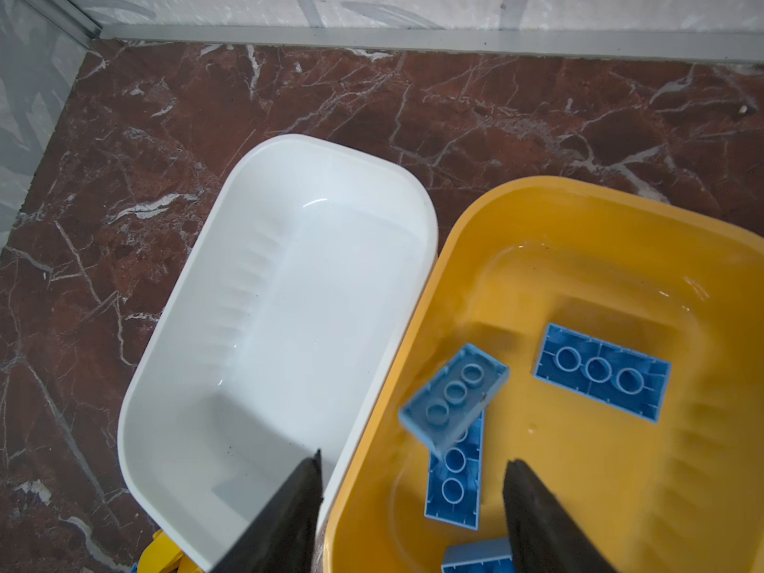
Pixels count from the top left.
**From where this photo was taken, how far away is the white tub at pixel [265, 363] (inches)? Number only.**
10.6

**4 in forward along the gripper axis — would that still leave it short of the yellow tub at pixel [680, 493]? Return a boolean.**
false

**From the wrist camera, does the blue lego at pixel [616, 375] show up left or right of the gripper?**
right

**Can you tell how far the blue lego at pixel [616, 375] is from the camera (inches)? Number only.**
7.0

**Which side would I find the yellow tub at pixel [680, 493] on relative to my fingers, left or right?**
right

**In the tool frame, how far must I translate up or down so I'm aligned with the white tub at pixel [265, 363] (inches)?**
down by 3.4

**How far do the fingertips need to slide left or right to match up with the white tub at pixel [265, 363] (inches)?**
left by 4.6

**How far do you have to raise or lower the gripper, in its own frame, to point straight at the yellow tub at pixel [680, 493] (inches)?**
down by 3.0

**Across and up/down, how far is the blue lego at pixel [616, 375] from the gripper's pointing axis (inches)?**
right by 4.6 and down by 1.3

